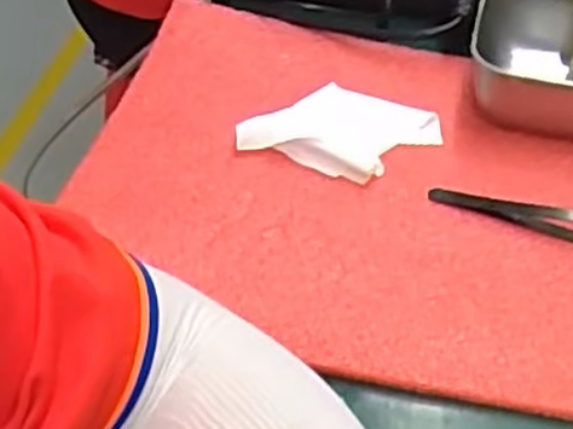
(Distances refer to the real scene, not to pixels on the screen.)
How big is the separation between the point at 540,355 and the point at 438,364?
0.047m

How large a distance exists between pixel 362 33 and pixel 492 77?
11.6 centimetres

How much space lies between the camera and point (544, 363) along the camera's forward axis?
0.386m

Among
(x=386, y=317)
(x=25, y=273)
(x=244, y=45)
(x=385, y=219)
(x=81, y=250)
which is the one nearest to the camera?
(x=25, y=273)

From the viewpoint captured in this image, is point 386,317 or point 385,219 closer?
point 386,317

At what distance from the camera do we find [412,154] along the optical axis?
490 millimetres

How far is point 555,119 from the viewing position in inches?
18.96

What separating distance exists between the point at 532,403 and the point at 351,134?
0.179 metres

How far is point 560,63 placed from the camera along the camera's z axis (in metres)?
0.540

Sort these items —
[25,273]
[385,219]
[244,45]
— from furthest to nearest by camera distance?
1. [244,45]
2. [385,219]
3. [25,273]

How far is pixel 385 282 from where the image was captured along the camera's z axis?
1.381 feet

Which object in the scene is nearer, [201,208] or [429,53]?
[201,208]

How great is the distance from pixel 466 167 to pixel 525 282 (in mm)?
92

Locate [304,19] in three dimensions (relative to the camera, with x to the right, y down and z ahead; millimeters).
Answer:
(11, -125, 563)

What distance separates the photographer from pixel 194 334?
31.9 cm

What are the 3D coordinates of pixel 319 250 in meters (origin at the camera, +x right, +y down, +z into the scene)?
(0.017, 0.018, 0.438)

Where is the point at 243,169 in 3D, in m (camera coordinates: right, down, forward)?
(-0.023, -0.024, 0.480)

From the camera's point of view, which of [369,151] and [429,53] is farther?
[429,53]

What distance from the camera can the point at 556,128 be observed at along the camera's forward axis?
1.599ft

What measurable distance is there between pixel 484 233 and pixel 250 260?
0.119 metres

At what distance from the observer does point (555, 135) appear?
1.614 feet

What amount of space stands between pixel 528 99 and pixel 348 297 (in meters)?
0.157

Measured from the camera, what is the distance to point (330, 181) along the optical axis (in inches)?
18.52
